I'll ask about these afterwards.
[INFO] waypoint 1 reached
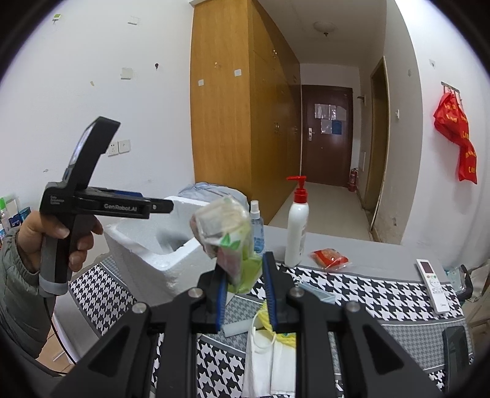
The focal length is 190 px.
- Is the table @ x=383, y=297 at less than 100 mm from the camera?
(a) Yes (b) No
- (b)
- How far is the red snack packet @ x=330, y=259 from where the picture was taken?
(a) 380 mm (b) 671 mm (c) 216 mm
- (a)
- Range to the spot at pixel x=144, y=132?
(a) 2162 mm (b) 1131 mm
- (b)
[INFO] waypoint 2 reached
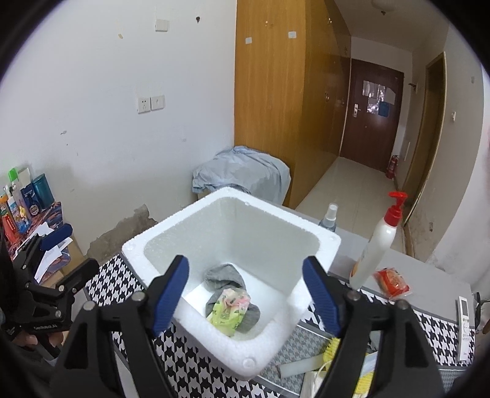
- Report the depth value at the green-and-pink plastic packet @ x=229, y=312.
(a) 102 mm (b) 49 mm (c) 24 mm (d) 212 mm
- (d)
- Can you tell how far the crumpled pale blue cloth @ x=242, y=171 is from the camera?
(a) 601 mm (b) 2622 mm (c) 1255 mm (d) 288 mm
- (c)
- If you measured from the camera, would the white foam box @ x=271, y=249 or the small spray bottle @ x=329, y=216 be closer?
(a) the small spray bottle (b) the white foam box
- (b)
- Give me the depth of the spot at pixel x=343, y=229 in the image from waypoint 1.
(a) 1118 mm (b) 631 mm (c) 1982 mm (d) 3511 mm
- (c)
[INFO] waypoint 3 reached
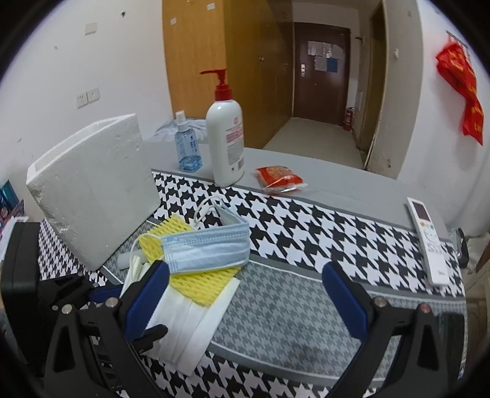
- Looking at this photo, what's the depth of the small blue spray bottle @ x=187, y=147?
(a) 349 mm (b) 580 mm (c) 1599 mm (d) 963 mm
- (a)
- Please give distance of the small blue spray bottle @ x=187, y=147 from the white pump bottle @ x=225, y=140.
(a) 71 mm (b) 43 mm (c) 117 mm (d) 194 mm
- (c)
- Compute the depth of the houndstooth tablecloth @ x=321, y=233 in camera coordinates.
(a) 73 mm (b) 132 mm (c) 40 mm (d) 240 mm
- (d)
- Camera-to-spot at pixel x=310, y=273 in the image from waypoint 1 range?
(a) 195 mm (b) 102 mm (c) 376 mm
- (c)
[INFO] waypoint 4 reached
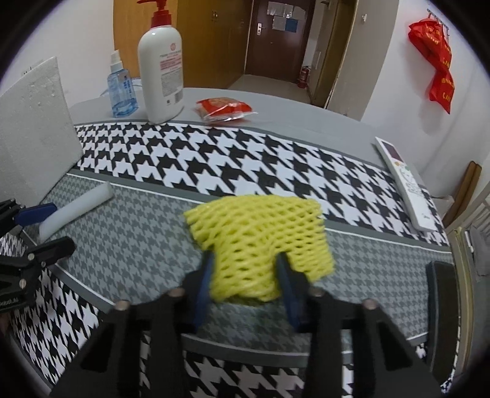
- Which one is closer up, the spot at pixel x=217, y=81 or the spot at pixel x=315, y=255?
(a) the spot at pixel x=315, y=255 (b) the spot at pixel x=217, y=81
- (a)
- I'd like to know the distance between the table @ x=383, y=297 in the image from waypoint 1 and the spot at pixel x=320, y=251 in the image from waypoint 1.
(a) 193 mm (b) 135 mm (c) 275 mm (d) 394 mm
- (a)
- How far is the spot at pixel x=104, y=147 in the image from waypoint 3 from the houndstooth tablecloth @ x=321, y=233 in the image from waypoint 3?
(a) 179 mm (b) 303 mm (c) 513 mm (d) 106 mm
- (b)
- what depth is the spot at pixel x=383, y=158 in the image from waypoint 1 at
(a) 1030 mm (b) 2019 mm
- (b)
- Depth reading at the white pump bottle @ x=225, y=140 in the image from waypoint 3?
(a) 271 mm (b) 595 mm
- (a)
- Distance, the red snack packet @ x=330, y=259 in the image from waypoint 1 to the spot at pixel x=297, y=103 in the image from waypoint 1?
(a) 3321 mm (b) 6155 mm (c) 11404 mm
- (a)
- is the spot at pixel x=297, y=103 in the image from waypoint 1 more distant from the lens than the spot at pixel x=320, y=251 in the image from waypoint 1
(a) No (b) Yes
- (b)
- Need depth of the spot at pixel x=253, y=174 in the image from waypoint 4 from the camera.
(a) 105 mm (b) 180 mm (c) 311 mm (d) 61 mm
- (b)
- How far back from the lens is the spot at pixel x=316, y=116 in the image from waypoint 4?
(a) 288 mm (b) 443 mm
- (a)
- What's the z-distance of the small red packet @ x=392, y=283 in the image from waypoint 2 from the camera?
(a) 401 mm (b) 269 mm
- (b)
